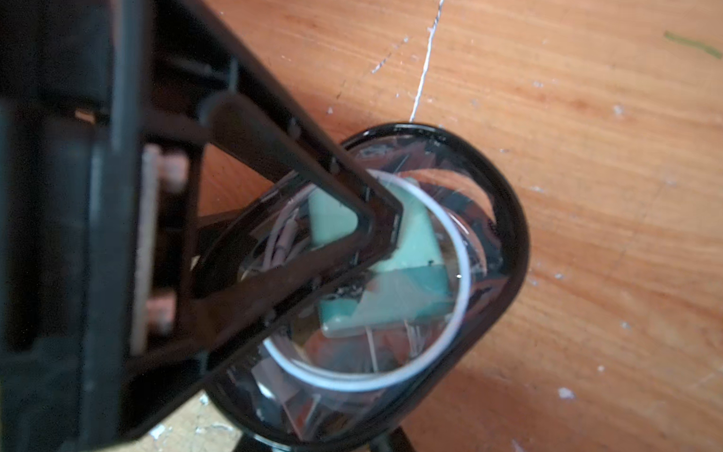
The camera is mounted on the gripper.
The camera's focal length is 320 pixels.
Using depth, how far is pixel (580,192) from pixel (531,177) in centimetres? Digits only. 2.0
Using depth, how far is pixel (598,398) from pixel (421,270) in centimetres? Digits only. 7.2
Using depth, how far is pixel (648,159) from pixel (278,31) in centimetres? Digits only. 19.4
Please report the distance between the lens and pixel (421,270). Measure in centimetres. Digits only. 11.6
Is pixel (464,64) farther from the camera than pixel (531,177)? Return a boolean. True
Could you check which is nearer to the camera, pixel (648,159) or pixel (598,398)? pixel (598,398)
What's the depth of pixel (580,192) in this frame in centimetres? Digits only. 15.0
